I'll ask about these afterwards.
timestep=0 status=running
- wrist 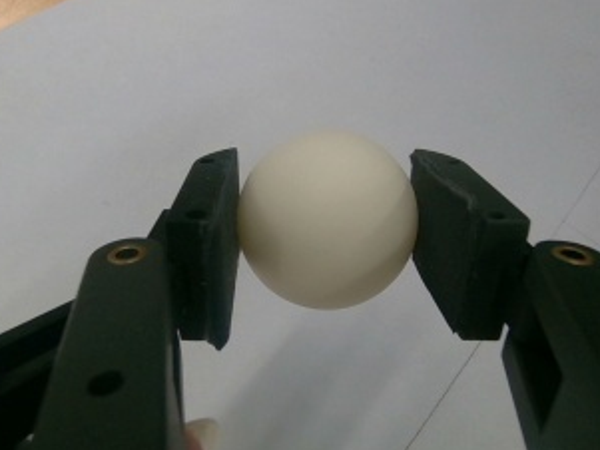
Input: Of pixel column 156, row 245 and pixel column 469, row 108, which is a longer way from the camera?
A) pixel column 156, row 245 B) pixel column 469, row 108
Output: B
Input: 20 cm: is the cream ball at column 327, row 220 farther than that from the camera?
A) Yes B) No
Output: B
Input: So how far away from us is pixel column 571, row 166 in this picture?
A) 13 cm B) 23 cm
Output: B
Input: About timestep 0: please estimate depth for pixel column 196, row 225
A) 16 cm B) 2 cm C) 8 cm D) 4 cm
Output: C
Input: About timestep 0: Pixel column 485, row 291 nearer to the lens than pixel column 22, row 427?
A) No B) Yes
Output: A
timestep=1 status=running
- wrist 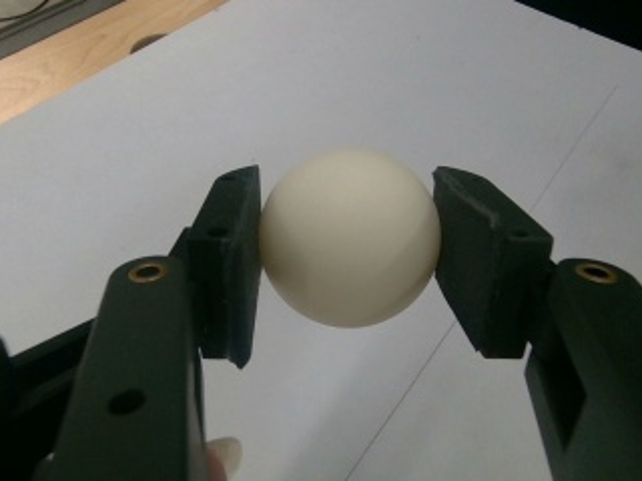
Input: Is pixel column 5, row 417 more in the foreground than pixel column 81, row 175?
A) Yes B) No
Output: A
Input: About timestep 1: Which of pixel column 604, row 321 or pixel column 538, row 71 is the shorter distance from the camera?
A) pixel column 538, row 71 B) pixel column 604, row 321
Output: B
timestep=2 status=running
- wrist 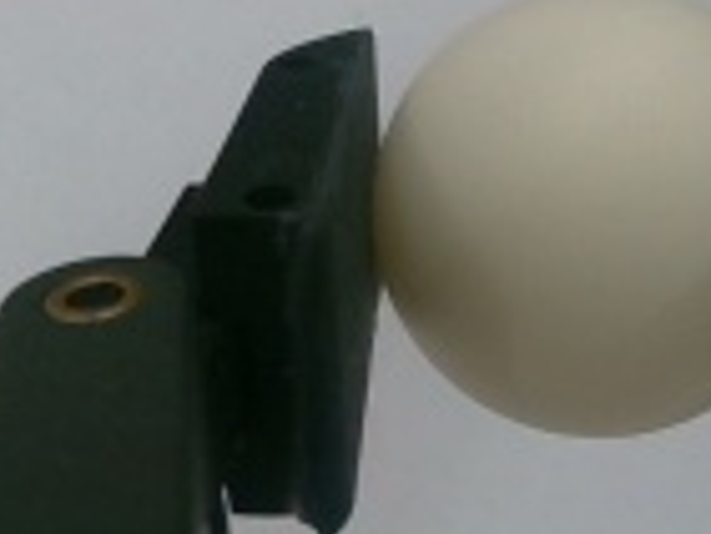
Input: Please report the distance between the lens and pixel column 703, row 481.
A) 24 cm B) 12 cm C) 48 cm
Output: A
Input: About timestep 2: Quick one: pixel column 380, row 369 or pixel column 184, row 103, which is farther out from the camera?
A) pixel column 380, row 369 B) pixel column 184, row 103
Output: B
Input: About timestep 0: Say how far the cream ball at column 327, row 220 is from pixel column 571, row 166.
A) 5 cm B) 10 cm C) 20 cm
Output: C
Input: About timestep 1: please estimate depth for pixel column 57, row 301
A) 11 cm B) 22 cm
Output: B
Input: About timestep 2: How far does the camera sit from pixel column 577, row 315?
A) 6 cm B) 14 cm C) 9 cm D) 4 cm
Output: C
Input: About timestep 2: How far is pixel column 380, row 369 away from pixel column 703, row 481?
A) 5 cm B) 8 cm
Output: B
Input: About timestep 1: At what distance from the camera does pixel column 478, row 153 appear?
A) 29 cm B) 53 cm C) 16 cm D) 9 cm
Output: A
